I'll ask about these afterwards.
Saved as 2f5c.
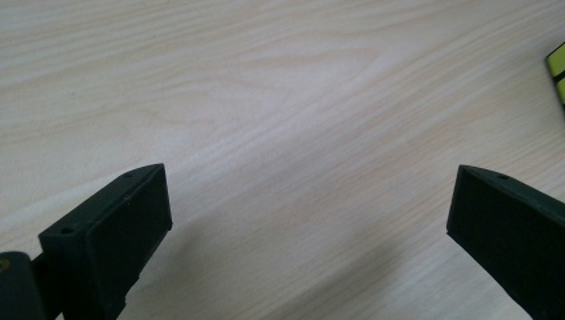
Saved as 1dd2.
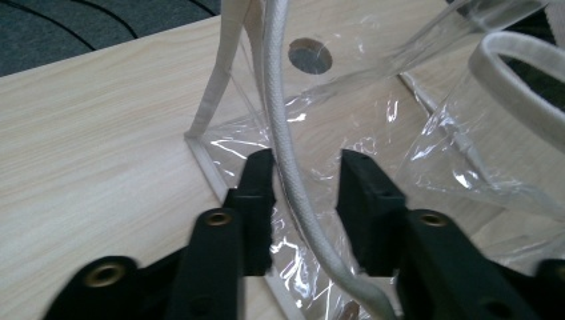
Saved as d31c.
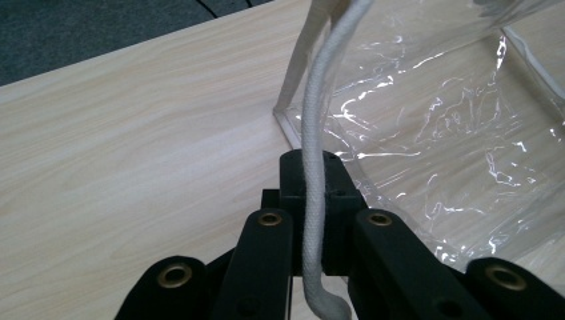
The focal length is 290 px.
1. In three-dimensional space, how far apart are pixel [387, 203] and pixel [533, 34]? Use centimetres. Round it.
26 centimetres
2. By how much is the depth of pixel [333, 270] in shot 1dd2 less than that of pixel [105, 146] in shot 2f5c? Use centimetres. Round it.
4 centimetres
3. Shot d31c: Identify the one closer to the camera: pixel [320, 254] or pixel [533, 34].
pixel [320, 254]
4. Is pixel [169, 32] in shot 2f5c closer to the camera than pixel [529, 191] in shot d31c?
yes
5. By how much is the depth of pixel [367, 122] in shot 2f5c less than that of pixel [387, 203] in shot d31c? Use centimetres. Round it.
11 centimetres
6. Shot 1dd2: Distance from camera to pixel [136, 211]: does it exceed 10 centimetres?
yes
